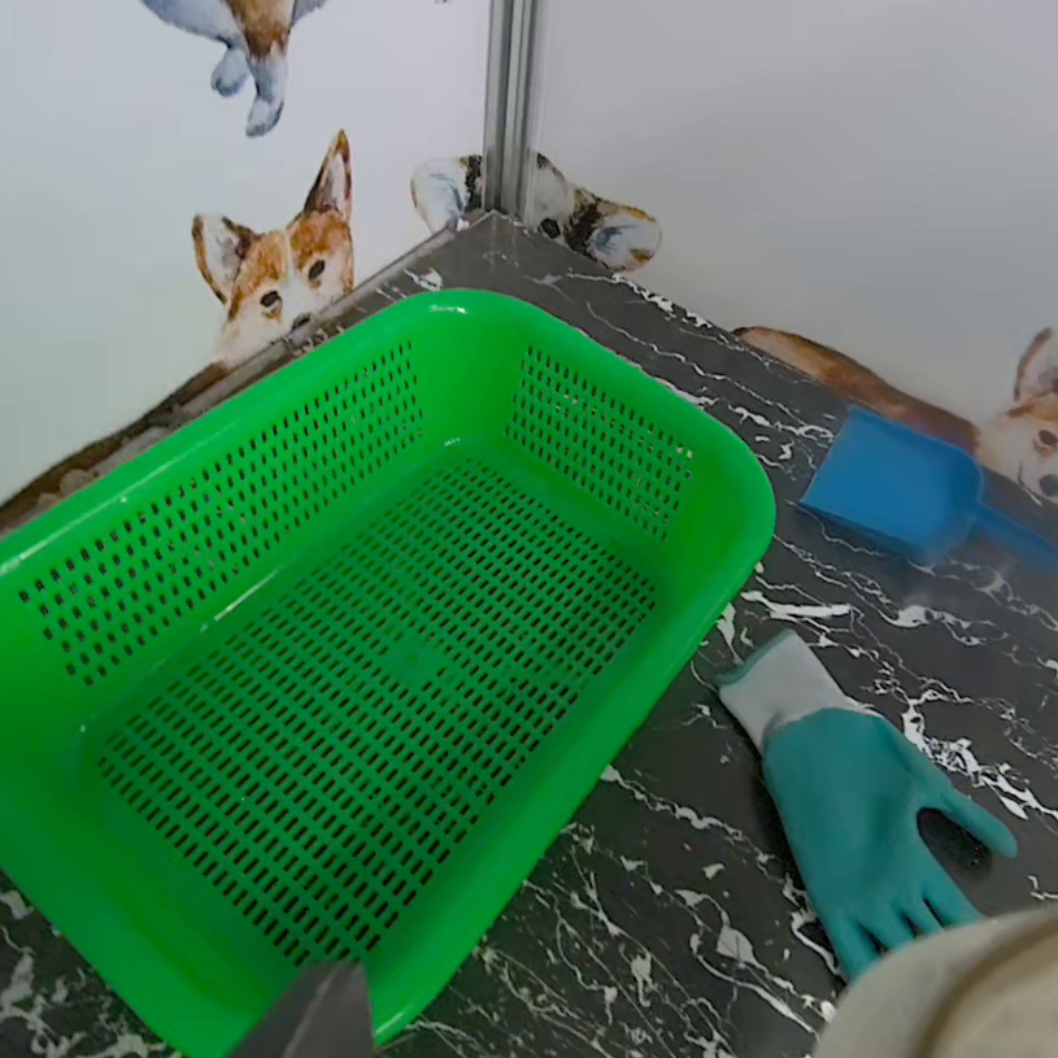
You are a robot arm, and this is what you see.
- the green perforated plastic basket how wide
Roughly is fine. Tell me briefly.
- Close to 26 cm.
- Tell me the distance from the camera to the green perforated plastic basket. Roughly is fine. Tell me briefly.
- Roughly 46 cm.
- what length is the green perforated plastic basket
Roughly is fine. Tell me briefly.
- My estimate is 38 cm.
